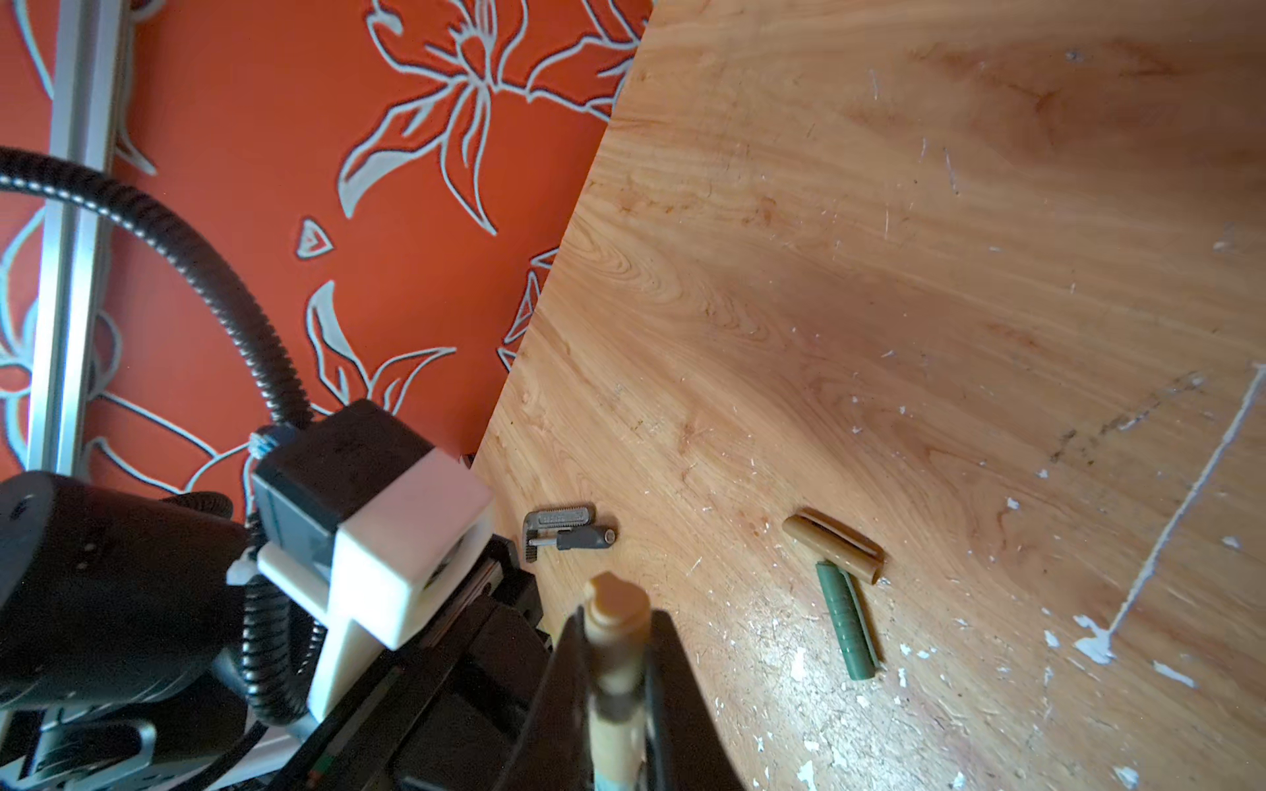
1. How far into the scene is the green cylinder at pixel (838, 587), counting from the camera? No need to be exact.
26 cm
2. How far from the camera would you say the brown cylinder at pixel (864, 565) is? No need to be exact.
25 cm
